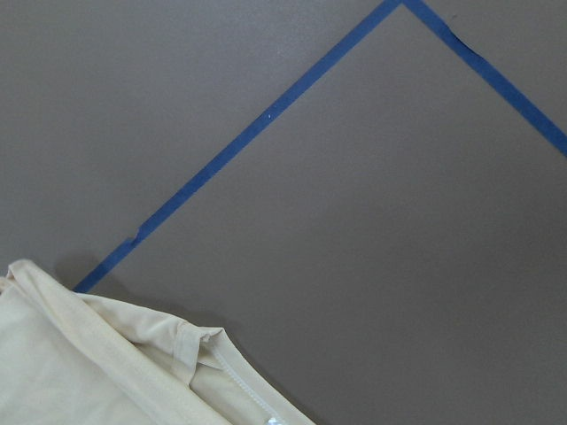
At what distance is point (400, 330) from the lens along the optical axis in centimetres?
26.5

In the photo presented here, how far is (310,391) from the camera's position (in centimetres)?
27.2

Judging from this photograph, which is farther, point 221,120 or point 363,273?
point 221,120

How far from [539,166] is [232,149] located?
0.665 feet

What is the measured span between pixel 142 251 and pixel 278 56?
0.579ft

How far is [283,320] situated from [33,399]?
0.20 m

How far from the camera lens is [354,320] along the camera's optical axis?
27.1 centimetres

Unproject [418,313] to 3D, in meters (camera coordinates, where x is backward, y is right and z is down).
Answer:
(-0.263, 0.086, 0.066)

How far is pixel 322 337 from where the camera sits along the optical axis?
27.4cm

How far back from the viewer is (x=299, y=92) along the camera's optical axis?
29.2 cm

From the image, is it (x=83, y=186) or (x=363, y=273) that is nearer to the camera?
(x=363, y=273)

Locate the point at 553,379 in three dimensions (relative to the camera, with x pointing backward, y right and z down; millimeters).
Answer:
(-243, 160, 100)

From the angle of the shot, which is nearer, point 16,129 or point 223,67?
point 223,67

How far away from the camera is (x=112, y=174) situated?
1.040 feet

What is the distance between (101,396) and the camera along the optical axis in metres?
0.29

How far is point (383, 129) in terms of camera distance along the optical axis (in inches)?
10.91

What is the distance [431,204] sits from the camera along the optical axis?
26.6 cm

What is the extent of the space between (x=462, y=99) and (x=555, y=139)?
2.36 inches

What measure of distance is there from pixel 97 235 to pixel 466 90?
0.28m

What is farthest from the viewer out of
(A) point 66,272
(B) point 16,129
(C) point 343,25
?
(B) point 16,129

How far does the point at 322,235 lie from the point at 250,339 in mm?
88

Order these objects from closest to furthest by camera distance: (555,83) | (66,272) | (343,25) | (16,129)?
(555,83) < (343,25) < (66,272) < (16,129)

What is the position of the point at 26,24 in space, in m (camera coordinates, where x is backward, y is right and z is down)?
(-0.353, -0.224, -0.162)
